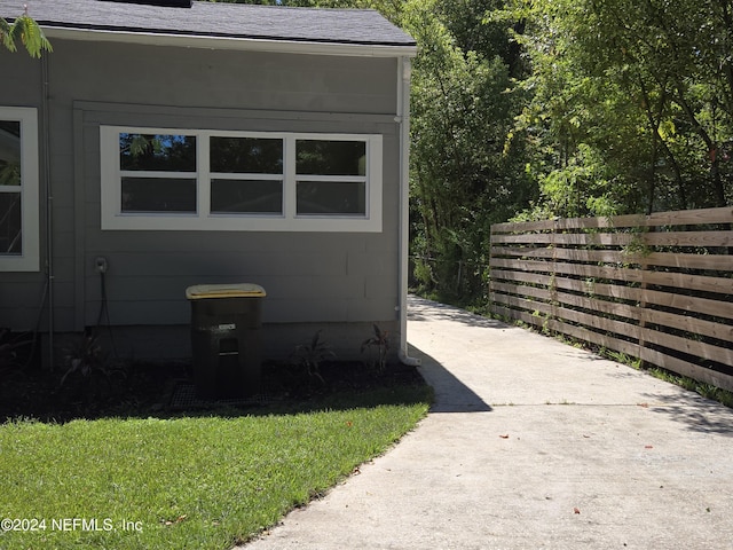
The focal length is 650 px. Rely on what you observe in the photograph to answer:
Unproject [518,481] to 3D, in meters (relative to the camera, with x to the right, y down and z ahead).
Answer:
(1.00, 1.36, 4.30)

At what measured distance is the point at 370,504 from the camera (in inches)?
153

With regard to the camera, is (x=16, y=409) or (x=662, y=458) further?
(x=16, y=409)

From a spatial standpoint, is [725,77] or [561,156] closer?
[725,77]

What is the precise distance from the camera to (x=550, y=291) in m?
10.2

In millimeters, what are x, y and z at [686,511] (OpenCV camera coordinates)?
(1873, 1384, 3818)

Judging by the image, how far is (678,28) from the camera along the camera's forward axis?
683 centimetres

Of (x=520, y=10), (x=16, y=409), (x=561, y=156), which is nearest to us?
(x=16, y=409)

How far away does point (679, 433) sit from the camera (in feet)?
17.5

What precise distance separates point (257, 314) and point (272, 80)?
9.44 ft

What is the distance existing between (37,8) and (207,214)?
124 inches

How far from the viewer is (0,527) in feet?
11.1

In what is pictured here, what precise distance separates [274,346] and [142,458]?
327 cm

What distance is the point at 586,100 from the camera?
869 cm

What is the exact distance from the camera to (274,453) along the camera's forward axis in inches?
182

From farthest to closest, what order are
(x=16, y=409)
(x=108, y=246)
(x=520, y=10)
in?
1. (x=520, y=10)
2. (x=108, y=246)
3. (x=16, y=409)

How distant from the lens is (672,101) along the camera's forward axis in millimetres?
7809

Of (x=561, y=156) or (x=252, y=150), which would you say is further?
(x=561, y=156)

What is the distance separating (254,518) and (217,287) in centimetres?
334

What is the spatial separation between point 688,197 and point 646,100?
53.9 inches

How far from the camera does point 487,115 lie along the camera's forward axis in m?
15.5

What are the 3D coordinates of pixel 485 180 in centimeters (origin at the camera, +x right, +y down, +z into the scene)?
(284, -226, 1562)

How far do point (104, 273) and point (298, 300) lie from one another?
2.18 m
